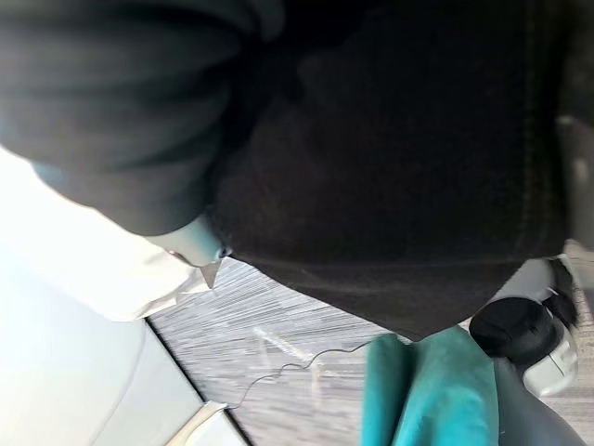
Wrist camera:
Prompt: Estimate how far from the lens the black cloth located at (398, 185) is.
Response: I'd estimate 85 millimeters.

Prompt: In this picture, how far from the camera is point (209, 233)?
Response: Depth: 97 millimeters.

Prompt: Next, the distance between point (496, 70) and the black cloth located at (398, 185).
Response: Close to 35 millimeters.

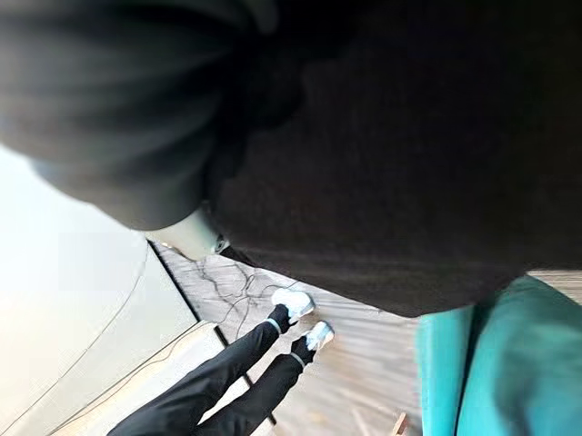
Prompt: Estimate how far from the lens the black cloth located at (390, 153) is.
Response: I'd estimate 84 millimeters.

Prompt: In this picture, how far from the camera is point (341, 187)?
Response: Depth: 94 millimeters.

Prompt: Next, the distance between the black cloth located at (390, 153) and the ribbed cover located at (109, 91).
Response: Close to 79 millimeters.

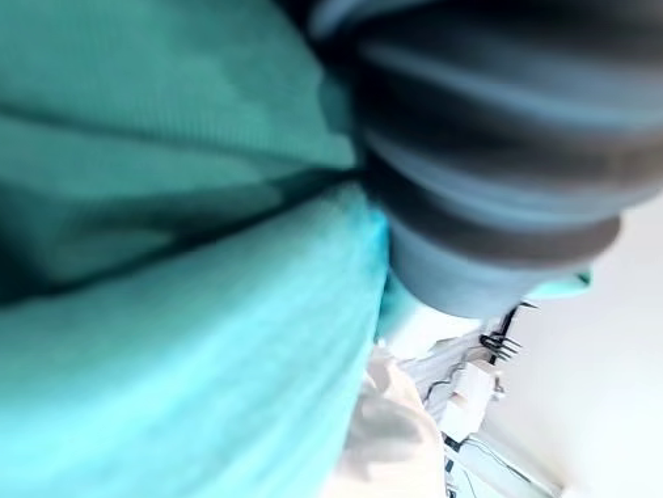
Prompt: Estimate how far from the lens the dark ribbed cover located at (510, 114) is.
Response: I'd estimate 73 millimeters.

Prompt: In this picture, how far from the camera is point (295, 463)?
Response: Depth: 95 millimeters.

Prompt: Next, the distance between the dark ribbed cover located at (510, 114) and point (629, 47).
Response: Close to 18 millimeters.

